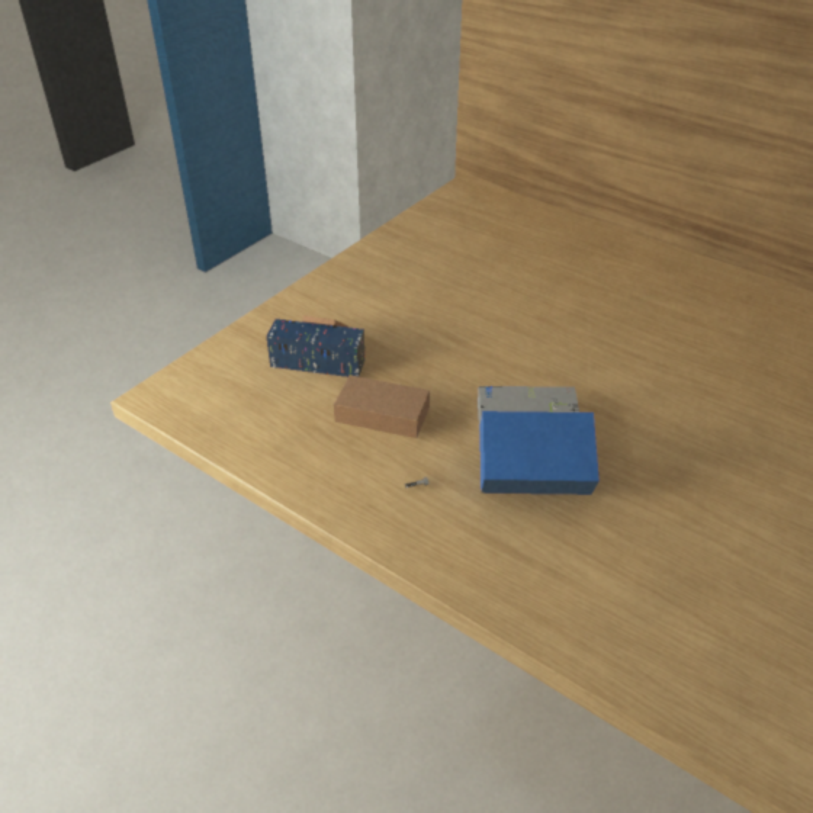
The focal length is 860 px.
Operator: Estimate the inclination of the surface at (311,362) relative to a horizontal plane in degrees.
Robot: 90
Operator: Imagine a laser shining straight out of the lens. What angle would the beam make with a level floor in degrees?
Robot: 41
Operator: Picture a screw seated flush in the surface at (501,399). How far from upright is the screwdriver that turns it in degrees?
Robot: 0
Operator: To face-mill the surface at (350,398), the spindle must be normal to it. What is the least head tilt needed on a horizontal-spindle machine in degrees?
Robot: 89
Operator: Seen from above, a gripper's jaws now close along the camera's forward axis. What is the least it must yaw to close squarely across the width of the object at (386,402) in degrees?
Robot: 16
